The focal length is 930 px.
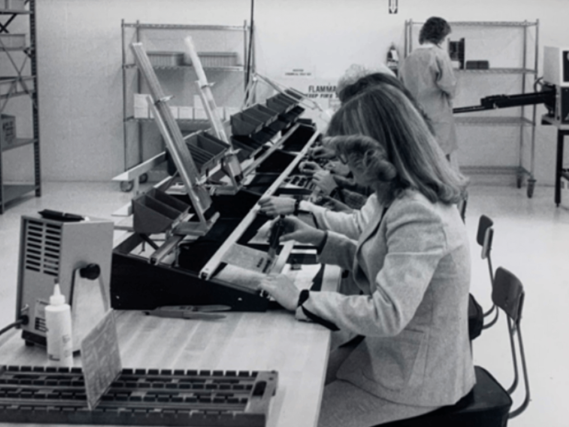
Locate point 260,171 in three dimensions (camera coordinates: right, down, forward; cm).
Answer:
(-12, -20, 444)

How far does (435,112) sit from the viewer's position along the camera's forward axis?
271 inches

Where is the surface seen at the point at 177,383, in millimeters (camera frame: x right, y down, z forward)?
(-208, 331, 1804)

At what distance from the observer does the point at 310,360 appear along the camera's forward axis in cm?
207

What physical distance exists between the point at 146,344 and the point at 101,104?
6437 millimetres

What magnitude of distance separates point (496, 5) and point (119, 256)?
255 inches

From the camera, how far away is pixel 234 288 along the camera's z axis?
2.41m

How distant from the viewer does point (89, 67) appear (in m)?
8.28

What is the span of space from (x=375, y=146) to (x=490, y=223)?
1532 millimetres

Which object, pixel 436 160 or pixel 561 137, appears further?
pixel 561 137

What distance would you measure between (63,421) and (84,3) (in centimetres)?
704

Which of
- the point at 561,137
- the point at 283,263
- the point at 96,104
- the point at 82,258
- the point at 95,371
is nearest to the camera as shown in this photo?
the point at 95,371

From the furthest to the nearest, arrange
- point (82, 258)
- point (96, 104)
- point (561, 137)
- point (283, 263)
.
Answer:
1. point (96, 104)
2. point (561, 137)
3. point (283, 263)
4. point (82, 258)

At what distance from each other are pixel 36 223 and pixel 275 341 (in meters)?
0.61

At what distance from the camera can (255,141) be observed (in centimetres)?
408

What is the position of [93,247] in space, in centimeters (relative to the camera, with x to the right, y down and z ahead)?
(-42, 8, 203)

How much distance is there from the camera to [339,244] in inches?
108

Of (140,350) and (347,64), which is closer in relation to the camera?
(140,350)

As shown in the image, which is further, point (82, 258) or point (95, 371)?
point (82, 258)

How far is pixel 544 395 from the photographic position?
3.66 metres

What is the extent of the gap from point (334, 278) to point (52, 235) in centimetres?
106

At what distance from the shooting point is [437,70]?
6.73m

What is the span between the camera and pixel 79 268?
200 cm
